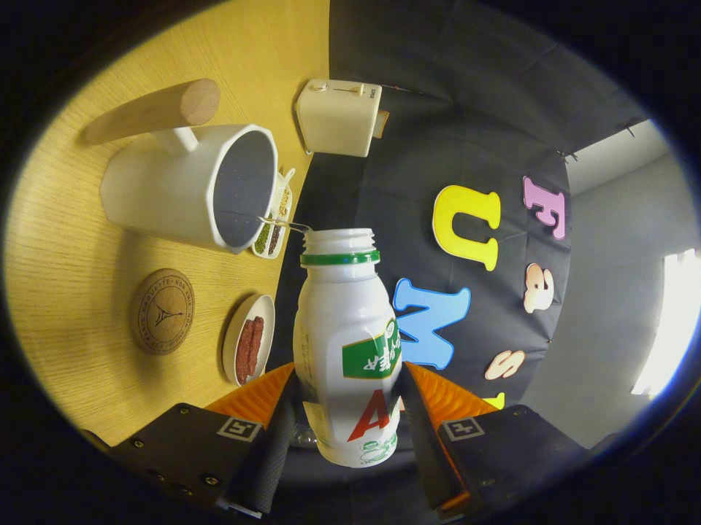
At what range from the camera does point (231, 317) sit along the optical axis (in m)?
0.370

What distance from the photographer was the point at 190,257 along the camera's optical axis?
0.238m

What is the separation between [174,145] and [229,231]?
7.7cm

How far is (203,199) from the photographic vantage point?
0.096 meters

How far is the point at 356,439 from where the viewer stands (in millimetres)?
99

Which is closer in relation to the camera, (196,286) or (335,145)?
(196,286)

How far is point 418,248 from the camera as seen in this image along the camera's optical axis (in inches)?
32.93

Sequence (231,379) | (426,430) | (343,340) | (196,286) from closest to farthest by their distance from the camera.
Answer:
(426,430) → (343,340) → (196,286) → (231,379)

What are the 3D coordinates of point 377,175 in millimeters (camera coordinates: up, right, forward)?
(379, 99, 848)

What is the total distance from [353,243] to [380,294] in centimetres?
3.0

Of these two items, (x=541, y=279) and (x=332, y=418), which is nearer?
(x=332, y=418)

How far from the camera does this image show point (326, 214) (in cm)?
82.0

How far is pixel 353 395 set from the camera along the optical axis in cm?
9.8

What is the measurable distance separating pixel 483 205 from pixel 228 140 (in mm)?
1023

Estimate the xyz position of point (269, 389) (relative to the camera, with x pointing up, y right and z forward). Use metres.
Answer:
(-0.073, -0.042, 0.100)

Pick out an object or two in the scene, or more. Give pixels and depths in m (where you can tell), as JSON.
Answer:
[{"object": "bottle", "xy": [347, 343], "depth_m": 0.097}, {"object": "tabletop", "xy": [71, 270]}, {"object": "white cup", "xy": [192, 186], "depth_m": 0.095}]

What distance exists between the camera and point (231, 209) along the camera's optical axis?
0.541 ft

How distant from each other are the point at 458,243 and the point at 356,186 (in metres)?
0.459
